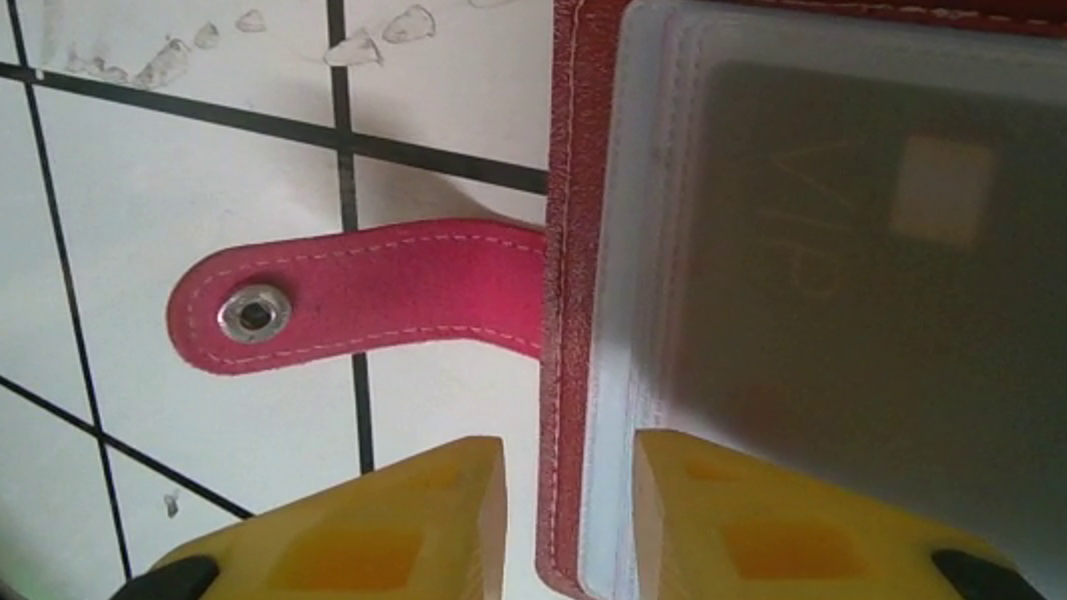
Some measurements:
Q1. Width of the metal snap at pixel (x=258, y=315) please. Report lengths in centimetres.
A1. 1.0

Q2. Which is nearer to us in this shot, the metal snap at pixel (x=258, y=315) or the grey credit card at pixel (x=912, y=237)?
A2. grey credit card

